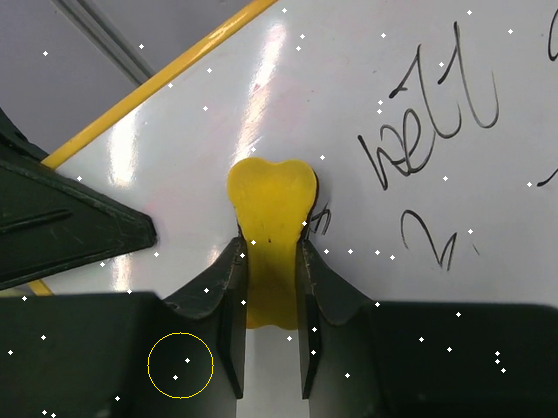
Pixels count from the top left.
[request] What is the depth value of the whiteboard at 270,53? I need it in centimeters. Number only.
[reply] 14.6
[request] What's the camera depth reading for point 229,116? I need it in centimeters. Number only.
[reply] 14.8
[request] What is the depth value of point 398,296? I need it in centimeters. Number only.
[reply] 16.1
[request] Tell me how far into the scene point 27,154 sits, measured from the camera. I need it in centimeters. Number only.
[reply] 13.6
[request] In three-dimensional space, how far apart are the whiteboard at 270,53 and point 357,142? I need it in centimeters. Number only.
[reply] 5.3
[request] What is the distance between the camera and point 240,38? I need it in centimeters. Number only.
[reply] 14.5
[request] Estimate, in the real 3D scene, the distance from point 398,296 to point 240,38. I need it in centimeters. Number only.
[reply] 13.6
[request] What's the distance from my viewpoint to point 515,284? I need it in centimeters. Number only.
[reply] 16.6
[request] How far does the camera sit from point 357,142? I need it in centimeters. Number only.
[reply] 15.0
